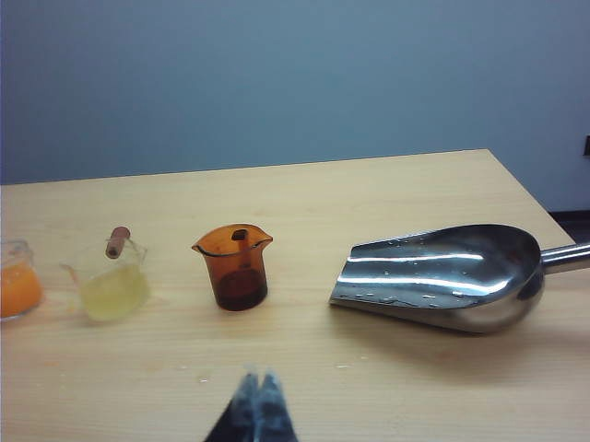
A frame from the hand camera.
In the real scene, the steel scoop at pixel (442, 274) and point (201, 233) are separated by 300 mm, point to point.
In the real scene, point (561, 46) and point (289, 116) are separated by 1030 mm, point to point.
In the real scene, point (276, 212) and point (158, 110) are separated by 1404 mm, point to point.
In the real scene, point (321, 421) and point (461, 63) are separated by 1598 mm, point to point.
Looking through the camera, the steel scoop at pixel (442, 274) is about 359 mm away.
